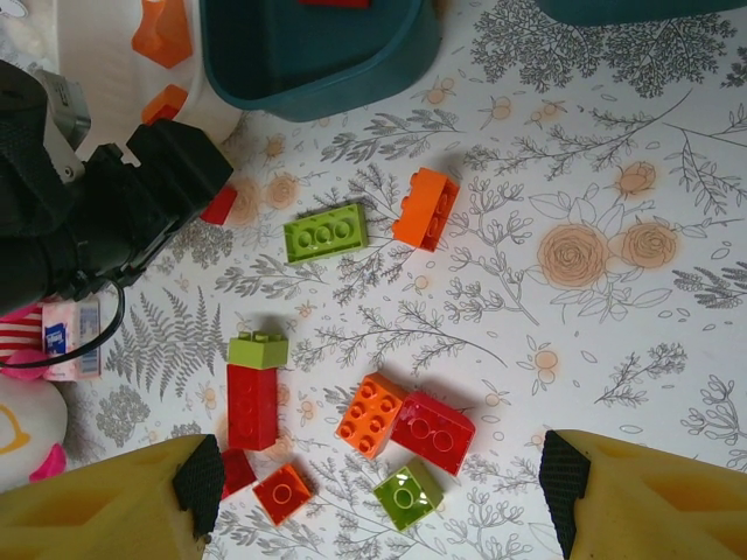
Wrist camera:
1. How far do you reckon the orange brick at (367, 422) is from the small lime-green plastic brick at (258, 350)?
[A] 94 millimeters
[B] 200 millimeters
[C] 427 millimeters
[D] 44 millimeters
[A]
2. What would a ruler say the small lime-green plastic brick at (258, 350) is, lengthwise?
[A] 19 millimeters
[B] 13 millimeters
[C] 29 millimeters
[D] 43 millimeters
[D]
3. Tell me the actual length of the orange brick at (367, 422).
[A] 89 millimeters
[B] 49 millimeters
[B]
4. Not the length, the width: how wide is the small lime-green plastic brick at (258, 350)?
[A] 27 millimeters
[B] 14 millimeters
[A]
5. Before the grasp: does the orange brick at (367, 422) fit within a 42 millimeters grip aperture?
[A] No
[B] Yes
[B]
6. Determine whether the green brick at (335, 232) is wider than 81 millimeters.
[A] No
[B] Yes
[A]
